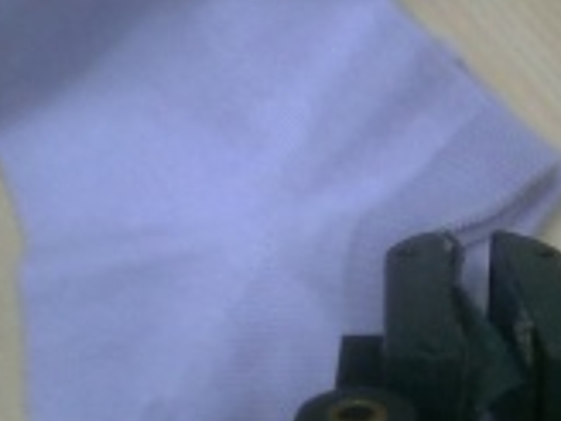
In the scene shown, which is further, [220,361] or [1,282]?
[1,282]

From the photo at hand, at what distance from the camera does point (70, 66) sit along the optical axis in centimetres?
15.5

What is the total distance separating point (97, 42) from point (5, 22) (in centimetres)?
1.7

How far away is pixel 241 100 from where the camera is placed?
126 mm

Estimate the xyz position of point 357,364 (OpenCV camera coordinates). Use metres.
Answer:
(0.008, 0.016, 0.078)

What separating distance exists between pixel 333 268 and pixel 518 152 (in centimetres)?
4.8

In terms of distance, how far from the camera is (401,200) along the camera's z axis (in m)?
0.107

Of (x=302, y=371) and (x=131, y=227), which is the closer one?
(x=302, y=371)

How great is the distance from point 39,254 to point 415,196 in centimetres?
7.6

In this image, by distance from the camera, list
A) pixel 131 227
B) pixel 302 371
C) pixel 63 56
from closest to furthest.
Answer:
1. pixel 302 371
2. pixel 131 227
3. pixel 63 56

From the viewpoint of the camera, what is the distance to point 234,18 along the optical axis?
0.151 metres

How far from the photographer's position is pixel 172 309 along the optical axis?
121mm

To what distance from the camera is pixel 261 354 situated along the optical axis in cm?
10.3

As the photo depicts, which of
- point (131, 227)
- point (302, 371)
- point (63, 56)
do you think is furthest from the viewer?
point (63, 56)

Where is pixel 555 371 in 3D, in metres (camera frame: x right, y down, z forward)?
(0.026, 0.015, 0.067)

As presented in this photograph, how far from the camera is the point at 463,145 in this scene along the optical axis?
113mm

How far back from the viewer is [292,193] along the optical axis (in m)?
0.113

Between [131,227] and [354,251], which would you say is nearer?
[354,251]

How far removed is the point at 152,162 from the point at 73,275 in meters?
0.030

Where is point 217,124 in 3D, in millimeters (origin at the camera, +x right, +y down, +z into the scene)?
(-10, -14, 126)

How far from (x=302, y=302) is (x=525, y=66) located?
0.077 meters

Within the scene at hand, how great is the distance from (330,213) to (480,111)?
0.033 metres

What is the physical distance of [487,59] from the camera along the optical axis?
0.149 m
